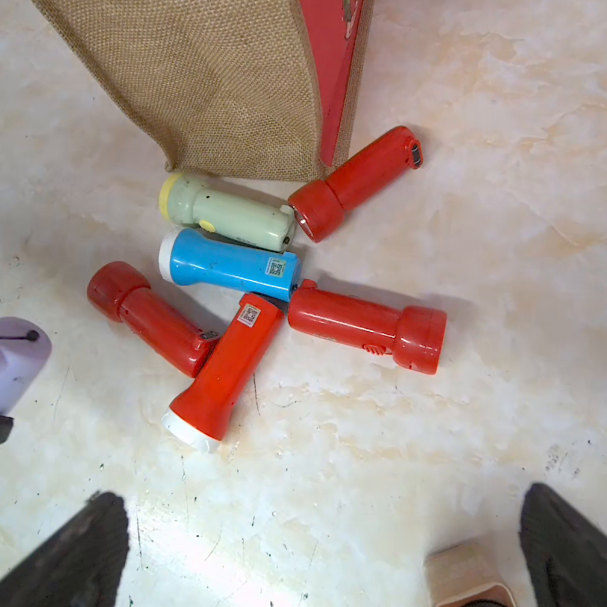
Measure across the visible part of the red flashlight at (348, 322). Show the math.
Physical span ≈ 11.8 cm
Opposite edges: (289, 308), (442, 344)
Apparent span = sqrt((442 - 289)^2 + (344 - 308)^2) = 157 px
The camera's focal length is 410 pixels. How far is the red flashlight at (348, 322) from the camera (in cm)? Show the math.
Distance = focal length * physical span / apparent span = 410 * 11.8 / 157 = 30.8 cm
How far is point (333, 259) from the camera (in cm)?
36.5
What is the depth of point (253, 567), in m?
0.302
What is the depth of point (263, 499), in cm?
31.5
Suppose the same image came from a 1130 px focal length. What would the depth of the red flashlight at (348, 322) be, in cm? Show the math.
Distance = focal length * physical span / apparent span = 1130 * 11.8 / 157 = 84.9 cm
